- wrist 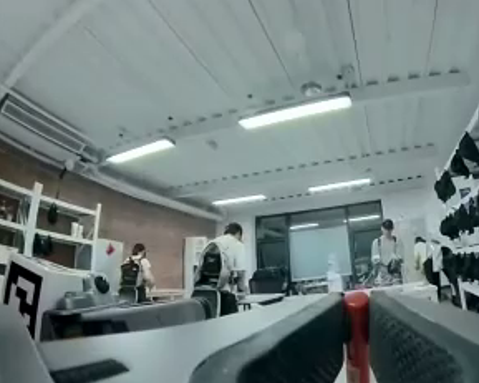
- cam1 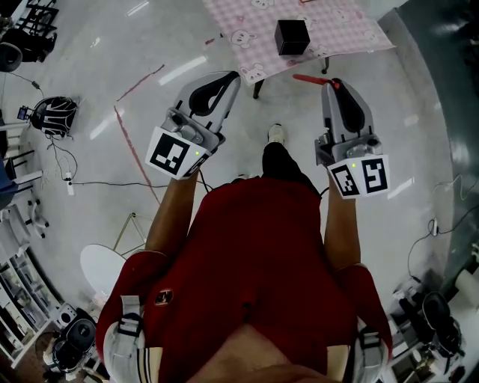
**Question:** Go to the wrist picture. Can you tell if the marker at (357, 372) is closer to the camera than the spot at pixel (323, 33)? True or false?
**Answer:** True.

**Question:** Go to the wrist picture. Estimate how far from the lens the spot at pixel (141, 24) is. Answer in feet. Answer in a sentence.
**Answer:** I'd say 6.9 ft.

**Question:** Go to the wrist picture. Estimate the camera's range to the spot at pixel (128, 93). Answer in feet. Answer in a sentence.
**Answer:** The spot at pixel (128, 93) sits about 10.1 ft away.

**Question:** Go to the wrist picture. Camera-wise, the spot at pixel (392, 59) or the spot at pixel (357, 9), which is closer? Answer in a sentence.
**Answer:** That would be the spot at pixel (357, 9).

